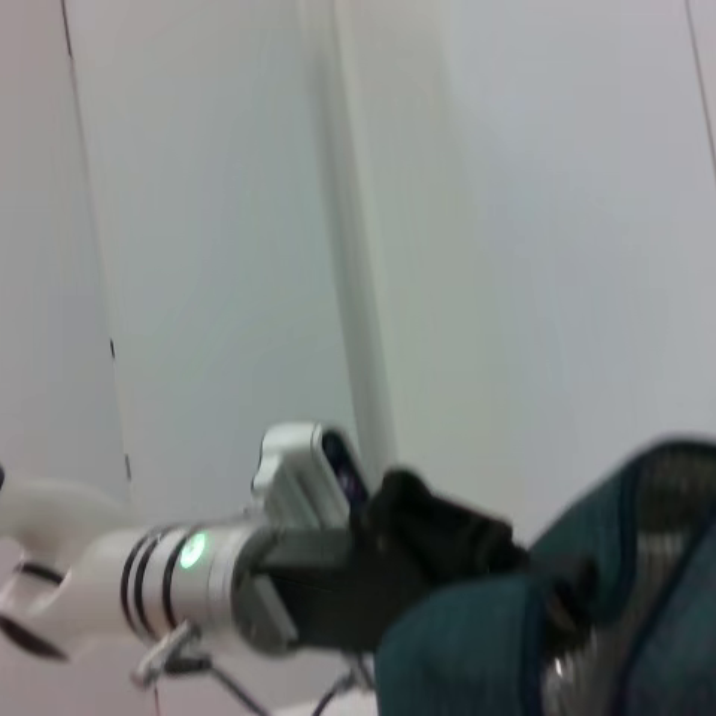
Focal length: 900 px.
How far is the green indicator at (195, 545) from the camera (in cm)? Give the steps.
Real span ≈ 1.6 cm
Opposite edges: (182, 565), (204, 533)
Span in the image = √((204 - 182)² + (565 - 533)²) = 39 px
Depth = focal length · real span / span in the image = 900 · 1.6 / 39 = 36.9 cm
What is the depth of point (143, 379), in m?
1.458
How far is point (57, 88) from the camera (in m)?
1.434
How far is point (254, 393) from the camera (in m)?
1.489
